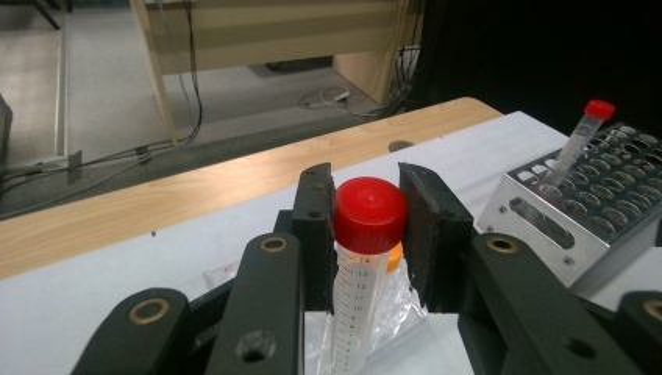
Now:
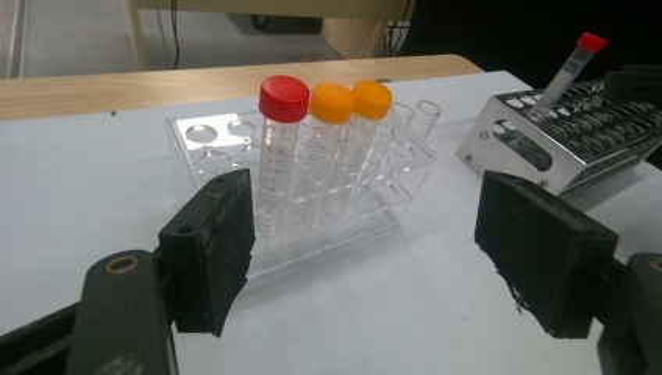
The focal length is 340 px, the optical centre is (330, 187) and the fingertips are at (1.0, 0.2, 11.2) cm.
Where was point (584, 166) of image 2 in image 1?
[608, 247]
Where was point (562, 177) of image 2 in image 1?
[587, 256]
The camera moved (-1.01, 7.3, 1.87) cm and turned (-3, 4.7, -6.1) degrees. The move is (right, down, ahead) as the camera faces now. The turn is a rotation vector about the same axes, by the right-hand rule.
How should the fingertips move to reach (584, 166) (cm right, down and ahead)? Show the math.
Match in image 1: (608, 247)
Lens distortion: small
Without the rotation = (608, 247) rotated by (3, -4.7, 6.1) degrees = (556, 252)
Parallax in y = 252 - 166 = 86 px
Pixels from centre = 252 - 187 = 65 px
Depth = (focal length * move down - pixels from centre * move ahead) / parallax = (340 * 7.3 - 65 * 1.87) / 86 = (2482 - 121.55) / 86 = 2360.45 / 86 = 27.4 cm
Right of the camera: about 20.7 cm
Down from the camera: about -1.7 cm
From the fingertips = (right, down, depth) - fingertips = (20.7, -1.7, 27.4) - (1.0, 0.2, 11.2) = (19.7, -1.9, 16.2) cm
Between the fingers? no
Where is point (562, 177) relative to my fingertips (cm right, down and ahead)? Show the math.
Match in image 1: (587, 256)
Lens distortion: small
Without the rotation = (587, 256) rotated by (3, -4.7, 6.1) degrees = (536, 258)
Parallax in y = 258 - 177 = 81 px
Pixels from centre = 258 - 187 = 71 px
Depth = (focal length * move down - pixels from centre * move ahead) / parallax = (340 * 7.3 - 71 * 1.87) / 81 = (2482 - 132.77) / 81 = 2349.23 / 81 = 29.0 cm
Right of the camera: about 20.0 cm
Down from the camera: about -0.9 cm
From the fingertips = (right, down, depth) - fingertips = (20.0, -0.9, 29.0) - (1.0, 0.2, 11.2) = (19.0, -1.1, 17.8) cm
Between the fingers? no
